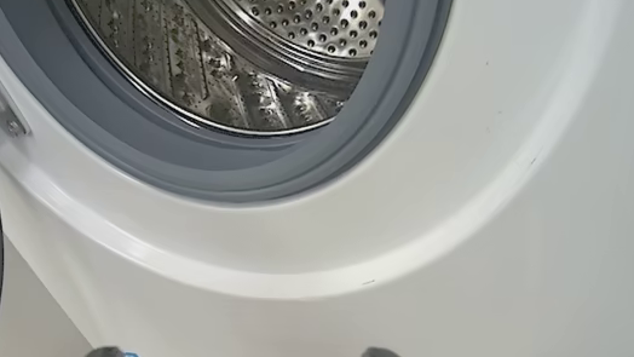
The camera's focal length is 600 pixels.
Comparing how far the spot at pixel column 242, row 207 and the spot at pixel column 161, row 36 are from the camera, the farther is the spot at pixel column 161, row 36.
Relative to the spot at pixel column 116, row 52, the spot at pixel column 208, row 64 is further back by 10.8 centimeters.
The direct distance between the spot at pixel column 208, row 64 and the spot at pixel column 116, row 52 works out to 12.0 centimeters.
